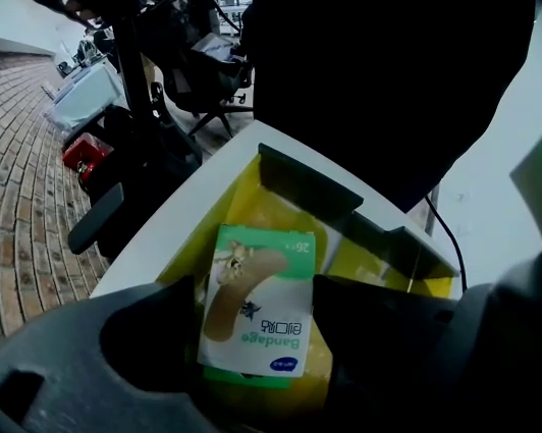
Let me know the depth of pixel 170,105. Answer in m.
Approx. 1.309 m

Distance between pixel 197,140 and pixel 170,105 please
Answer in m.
Approx. 0.755 m

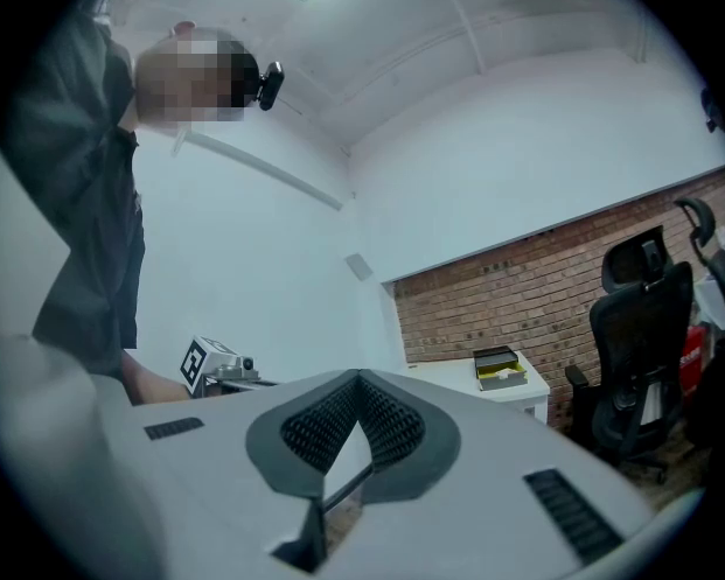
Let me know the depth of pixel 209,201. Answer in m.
Approx. 0.638 m

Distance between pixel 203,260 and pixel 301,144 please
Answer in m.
Approx. 1.295 m

